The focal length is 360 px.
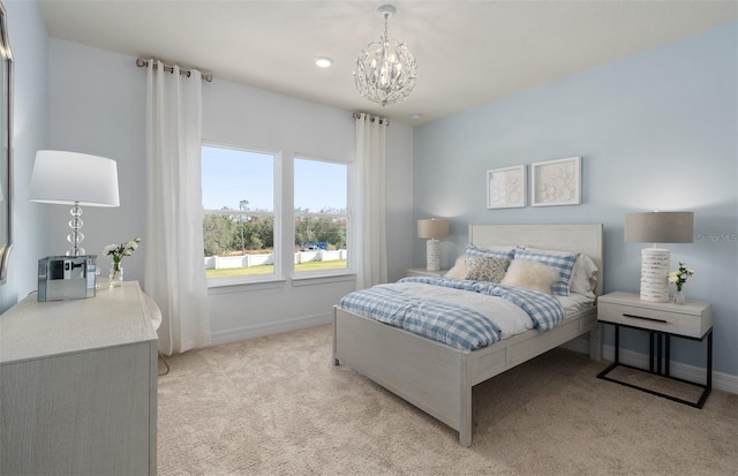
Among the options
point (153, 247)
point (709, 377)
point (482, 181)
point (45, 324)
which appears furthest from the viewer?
point (482, 181)

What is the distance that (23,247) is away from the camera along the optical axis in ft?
6.55

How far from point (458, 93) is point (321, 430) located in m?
3.50

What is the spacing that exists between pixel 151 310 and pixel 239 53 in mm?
2196

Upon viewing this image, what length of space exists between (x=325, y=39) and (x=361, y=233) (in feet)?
7.63

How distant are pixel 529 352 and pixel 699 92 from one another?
2.39 meters

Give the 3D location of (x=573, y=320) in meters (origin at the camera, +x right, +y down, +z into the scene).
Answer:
(1.64, 0.66, 2.86)

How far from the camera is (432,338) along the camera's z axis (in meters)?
2.17

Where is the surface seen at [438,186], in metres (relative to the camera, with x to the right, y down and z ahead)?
(0.94, -0.70, 4.82)

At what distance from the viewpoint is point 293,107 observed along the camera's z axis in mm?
4078

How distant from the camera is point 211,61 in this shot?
321cm

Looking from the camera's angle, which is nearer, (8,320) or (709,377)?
(8,320)

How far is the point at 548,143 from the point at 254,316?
11.7ft

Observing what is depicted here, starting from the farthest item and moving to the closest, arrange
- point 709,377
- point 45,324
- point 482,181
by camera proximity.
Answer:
point 482,181, point 709,377, point 45,324

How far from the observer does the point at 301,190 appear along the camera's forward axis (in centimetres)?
429

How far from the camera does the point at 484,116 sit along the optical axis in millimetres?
4234

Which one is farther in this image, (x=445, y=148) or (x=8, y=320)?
(x=445, y=148)

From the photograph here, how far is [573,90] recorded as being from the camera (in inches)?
136

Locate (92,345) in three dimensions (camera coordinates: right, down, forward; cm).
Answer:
(-78, 30, 101)

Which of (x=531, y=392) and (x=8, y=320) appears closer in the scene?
(x=8, y=320)

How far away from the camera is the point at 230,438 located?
201cm

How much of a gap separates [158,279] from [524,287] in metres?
3.17

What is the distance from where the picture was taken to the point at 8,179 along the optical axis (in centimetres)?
160
